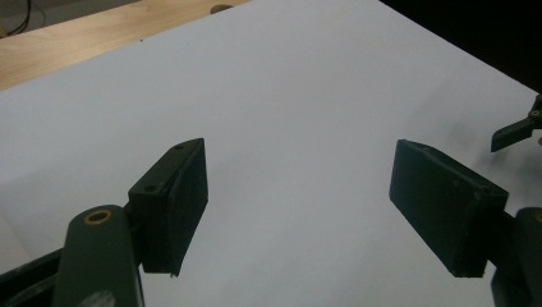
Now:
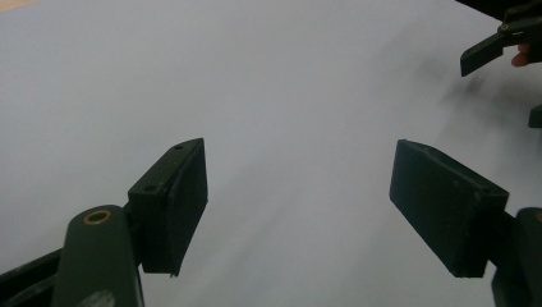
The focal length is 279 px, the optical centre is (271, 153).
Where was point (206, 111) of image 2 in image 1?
[258, 173]
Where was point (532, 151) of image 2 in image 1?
out of view
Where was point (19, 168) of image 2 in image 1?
hidden
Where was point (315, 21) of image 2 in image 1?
[354, 80]
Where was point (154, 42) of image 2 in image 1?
[210, 98]
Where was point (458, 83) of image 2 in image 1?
[485, 155]
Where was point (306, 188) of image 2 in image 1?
[347, 256]
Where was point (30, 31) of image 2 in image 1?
[103, 82]
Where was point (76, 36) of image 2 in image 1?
[142, 88]
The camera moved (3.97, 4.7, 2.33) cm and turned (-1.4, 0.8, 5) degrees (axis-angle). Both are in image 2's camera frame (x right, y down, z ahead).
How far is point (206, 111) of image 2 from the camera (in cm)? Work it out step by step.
Same point in image 1: (258, 173)
Lens distortion: small
With the camera's turn undone = (258, 173) rotated by (1.4, -0.8, -5) degrees = (256, 167)
Disparity in y = 167 - 111 = 56 px
Pixels from centre = 167 - 153 = 14 px
Depth = (focal length * move down - pixels from centre * move ahead) / disparity = (279 * 4.7 - 14 * 2.33) / 56 = (1311.3 - 32.62) / 56 = 1278.68 / 56 = 22.8 cm
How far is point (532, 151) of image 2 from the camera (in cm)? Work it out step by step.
Same point in image 1: out of view, so can't triangulate
Depth ≈ 26.4 cm
